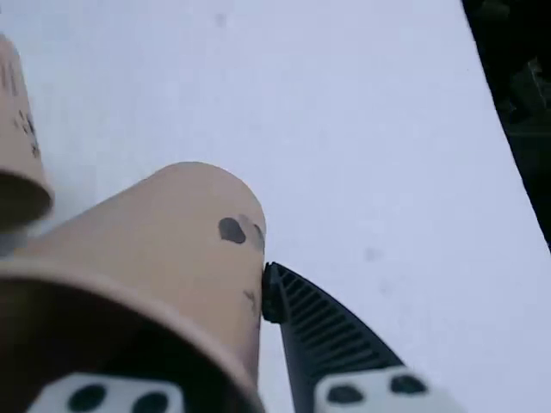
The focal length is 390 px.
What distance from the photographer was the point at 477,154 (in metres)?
0.391

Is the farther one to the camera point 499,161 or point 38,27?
point 499,161

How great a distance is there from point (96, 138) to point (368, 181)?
0.207 metres

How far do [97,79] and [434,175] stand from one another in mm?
286

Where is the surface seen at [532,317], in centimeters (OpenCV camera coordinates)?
(22.3, 9.9, 34.8)

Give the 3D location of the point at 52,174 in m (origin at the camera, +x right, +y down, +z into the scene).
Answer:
(-0.140, -0.020, 0.237)

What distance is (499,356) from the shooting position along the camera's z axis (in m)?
0.320

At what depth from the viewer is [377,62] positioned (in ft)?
1.216

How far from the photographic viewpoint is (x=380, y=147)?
0.343m

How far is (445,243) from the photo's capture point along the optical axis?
339 millimetres

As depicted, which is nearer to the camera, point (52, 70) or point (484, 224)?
point (52, 70)

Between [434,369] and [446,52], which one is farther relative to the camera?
[446,52]

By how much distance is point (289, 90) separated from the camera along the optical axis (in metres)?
0.324

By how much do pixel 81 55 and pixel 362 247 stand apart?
24.2 centimetres

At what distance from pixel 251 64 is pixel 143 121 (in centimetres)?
10.3

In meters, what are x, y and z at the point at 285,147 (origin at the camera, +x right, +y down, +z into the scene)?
(0.002, -0.047, 0.308)

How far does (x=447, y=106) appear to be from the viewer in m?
0.393

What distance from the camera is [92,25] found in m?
0.271

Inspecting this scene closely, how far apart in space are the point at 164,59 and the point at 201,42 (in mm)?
35

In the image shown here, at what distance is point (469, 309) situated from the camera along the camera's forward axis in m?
0.323

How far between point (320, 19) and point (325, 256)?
0.727ft
